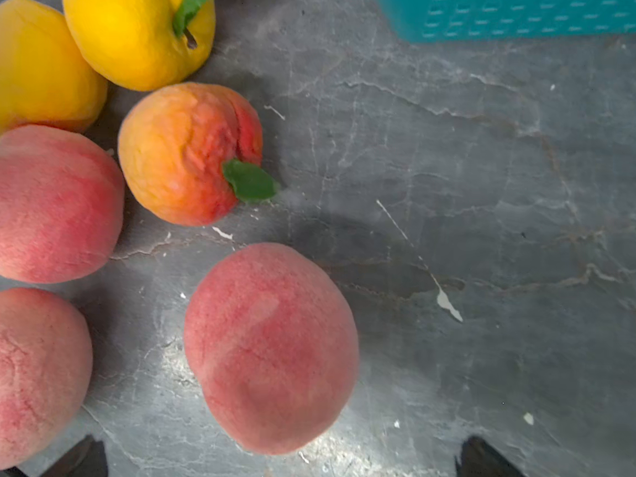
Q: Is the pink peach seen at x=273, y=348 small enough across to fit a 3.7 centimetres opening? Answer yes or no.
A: no
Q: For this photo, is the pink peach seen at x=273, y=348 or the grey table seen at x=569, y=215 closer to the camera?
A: pink peach
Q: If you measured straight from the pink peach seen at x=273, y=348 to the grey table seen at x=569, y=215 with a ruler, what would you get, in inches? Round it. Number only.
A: 6
